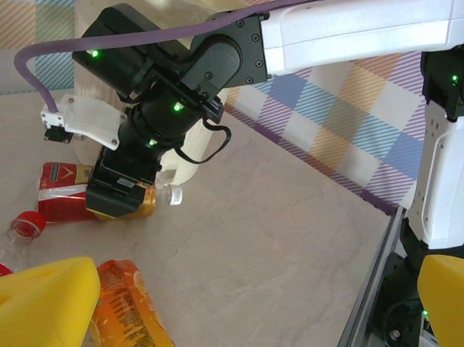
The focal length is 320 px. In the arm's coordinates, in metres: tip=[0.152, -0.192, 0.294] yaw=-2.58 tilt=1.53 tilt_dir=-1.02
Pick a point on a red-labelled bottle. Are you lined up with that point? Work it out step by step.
Red-labelled bottle: pixel (27, 226)
Where the gripper would land if lowered straight down: below the picture
Error right in the picture ≈ -0.182 m
Error up in the picture ≈ 0.206 m
Picture right, in the arm's axes = (cos(yaw), sin(yaw)) = (cos(-2.58), sin(-2.58)) = (-0.846, -0.533)
Picture up, in the arm's axes = (-sin(yaw), cos(yaw)) = (0.533, -0.846)
Move = error right · picture right + error up · picture up = -0.182 · (-0.846, -0.533) + 0.206 · (0.533, -0.846) = (0.264, -0.077) m
New position = tip + move = (0.152, -0.192) + (0.264, -0.077) = (0.416, -0.269) m
Length of the move = √(0.264² + (-0.077)²) = 0.275 m
Lined up (within 0.02 m)? 0.275 ≥ 0.02, so no
